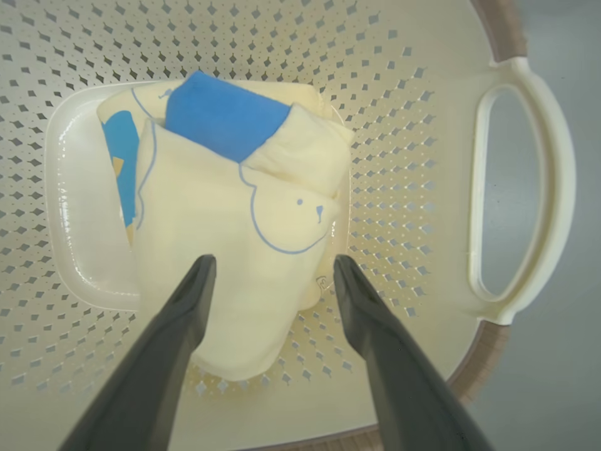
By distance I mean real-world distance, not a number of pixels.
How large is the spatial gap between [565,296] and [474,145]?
1.116ft

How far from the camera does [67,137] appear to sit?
210mm

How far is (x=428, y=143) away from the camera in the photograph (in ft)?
0.52

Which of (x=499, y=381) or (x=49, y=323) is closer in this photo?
(x=49, y=323)

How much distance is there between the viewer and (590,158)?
35.5cm

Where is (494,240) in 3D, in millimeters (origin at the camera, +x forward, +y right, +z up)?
(332, 199, -15)

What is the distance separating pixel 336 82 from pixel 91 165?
0.18 meters

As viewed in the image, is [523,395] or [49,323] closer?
[49,323]

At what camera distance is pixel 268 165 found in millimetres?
153

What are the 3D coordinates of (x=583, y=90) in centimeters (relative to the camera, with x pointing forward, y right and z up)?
(34.3, 30.6, 14.7)

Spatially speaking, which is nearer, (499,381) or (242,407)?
(242,407)

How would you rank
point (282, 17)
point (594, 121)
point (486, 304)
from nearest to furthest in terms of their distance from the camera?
1. point (486, 304)
2. point (282, 17)
3. point (594, 121)

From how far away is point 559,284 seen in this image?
0.36 meters

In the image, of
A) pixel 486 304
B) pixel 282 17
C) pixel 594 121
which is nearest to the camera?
pixel 486 304

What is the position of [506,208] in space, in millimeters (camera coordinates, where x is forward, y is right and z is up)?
(331, 210, 17)

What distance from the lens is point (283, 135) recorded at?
151 millimetres

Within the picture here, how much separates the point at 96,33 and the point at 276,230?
16.4 centimetres

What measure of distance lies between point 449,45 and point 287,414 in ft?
0.60

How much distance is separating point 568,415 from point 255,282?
468mm

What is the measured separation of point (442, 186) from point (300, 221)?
71 millimetres

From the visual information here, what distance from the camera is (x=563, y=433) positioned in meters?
0.39

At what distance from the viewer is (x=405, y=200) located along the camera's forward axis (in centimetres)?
17.5

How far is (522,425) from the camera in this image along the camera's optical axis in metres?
0.37
